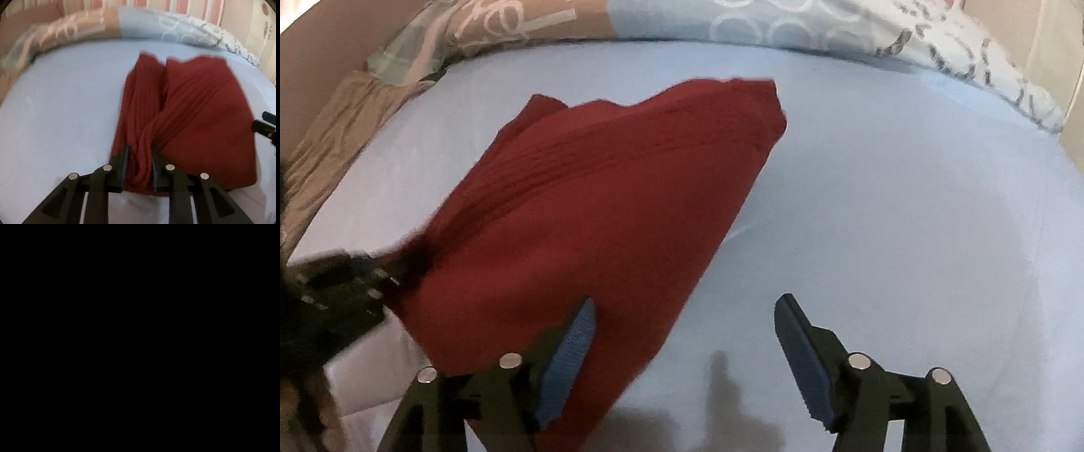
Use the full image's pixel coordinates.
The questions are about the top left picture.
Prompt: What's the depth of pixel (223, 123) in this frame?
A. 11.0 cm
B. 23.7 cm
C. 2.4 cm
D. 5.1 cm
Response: A.

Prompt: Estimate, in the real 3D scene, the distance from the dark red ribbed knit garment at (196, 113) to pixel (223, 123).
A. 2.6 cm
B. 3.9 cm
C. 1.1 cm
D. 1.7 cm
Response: B.

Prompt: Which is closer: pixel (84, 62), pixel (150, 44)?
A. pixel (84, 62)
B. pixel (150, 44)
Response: A.

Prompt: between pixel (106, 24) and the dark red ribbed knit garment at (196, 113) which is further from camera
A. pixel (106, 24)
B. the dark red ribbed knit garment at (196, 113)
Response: A.

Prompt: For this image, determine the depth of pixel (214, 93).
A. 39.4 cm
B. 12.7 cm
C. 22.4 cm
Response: B.

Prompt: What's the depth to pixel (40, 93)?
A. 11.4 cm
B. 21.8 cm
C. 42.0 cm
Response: B.

